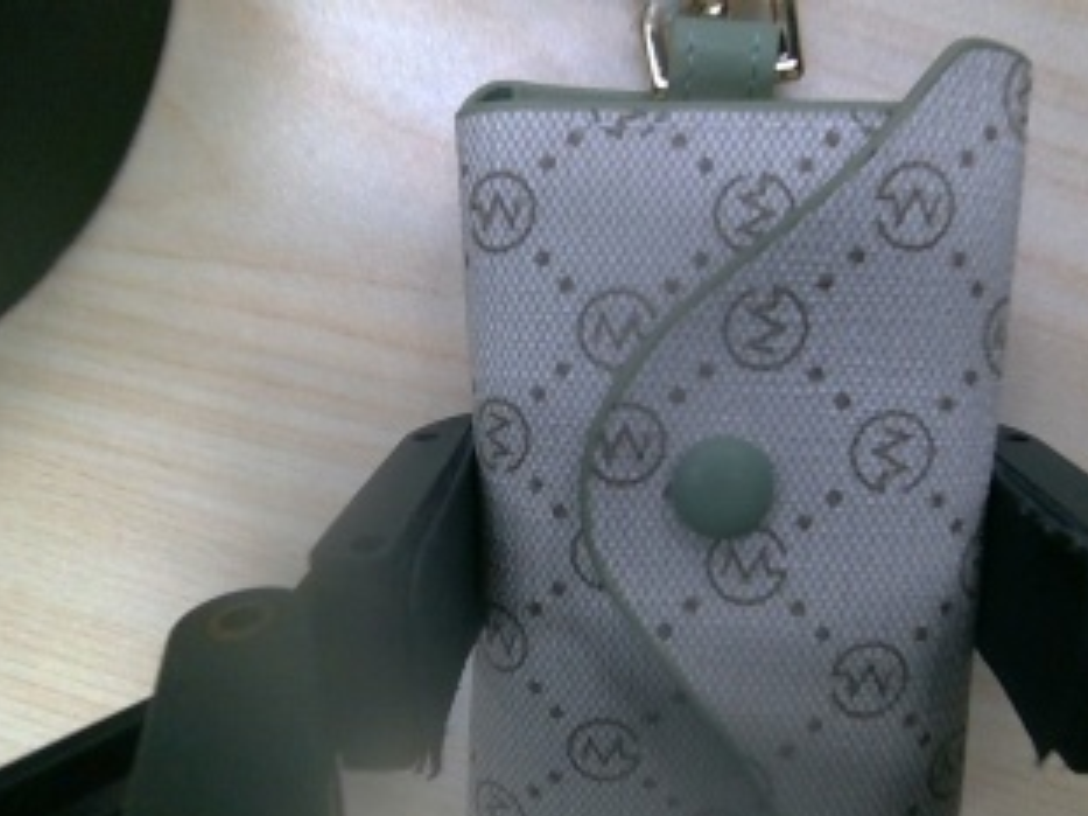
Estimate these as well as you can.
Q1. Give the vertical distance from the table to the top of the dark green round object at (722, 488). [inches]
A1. About 1.1 inches.

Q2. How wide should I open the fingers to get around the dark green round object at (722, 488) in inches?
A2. About 0.4 inches.

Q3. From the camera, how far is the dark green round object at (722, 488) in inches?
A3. About 3.0 inches.

